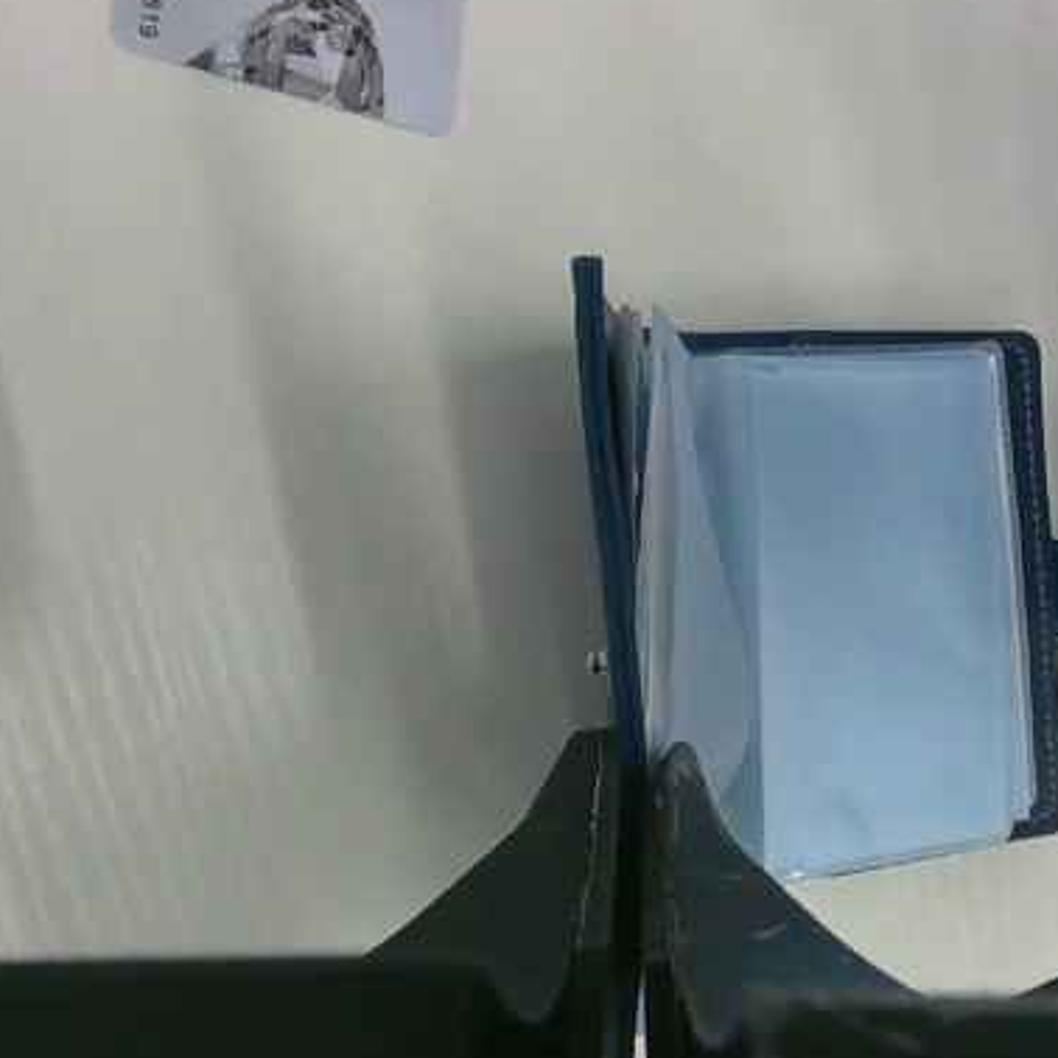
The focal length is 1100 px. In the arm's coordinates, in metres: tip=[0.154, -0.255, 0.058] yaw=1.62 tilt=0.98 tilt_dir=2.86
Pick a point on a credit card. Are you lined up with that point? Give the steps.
Credit card: at (348, 34)
Where the gripper would land, going straight down: (517, 749)
Offset right in the image ≈ -0.030 m
Offset up in the image ≈ 0.119 m
Image right, in the arm's axes = (cos(yaw), sin(yaw)) = (cos(1.62), sin(1.62)) = (-0.049, 0.999)
Image up, in the arm's axes = (-sin(yaw), cos(yaw)) = (-0.999, -0.049)
Move = offset right · image right + offset up · image up = -0.030 · (-0.049, 0.999) + 0.119 · (-0.999, -0.049) = (-0.117, -0.036) m
New position = tip + move = (0.154, -0.255) + (-0.117, -0.036) = (0.037, -0.291) m
Distance to move = √((-0.117)² + (-0.036)²) = 0.122 m
Lined up (within 0.02 m)? 0.122 ≥ 0.02, so no
